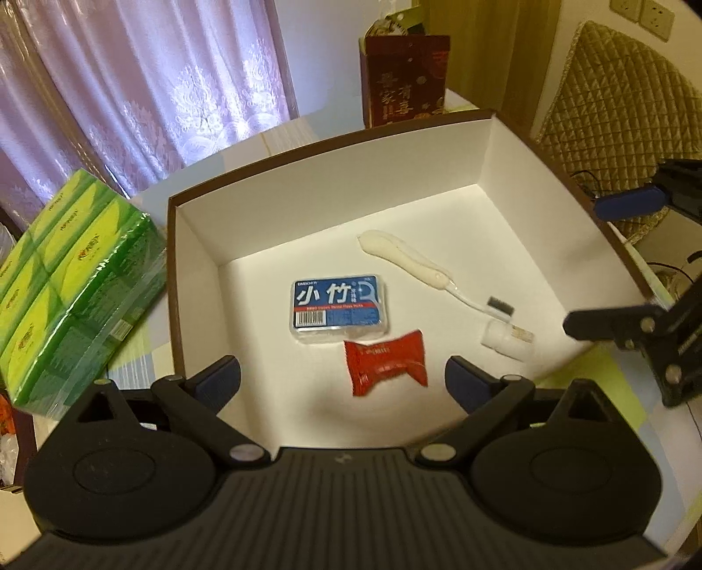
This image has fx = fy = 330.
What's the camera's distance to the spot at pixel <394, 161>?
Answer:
around 31.2 centimeters
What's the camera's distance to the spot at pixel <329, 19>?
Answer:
around 65.4 centimeters
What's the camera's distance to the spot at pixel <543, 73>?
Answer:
around 65.9 centimeters
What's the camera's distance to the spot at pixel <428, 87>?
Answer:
around 35.1 centimeters
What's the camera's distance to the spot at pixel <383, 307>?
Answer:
around 29.3 centimeters
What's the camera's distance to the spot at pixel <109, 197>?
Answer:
around 30.4 centimeters
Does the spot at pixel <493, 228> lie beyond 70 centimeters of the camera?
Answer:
no
